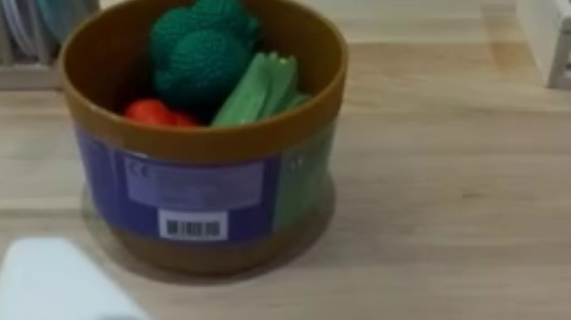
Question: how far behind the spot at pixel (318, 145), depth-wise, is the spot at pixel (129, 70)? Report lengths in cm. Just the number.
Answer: 6.1

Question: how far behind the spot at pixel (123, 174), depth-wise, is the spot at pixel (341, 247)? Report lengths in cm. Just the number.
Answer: 6.5

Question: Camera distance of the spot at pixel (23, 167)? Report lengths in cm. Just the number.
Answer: 46.6

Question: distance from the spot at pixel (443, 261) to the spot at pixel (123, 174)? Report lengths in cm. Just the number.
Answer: 17.0

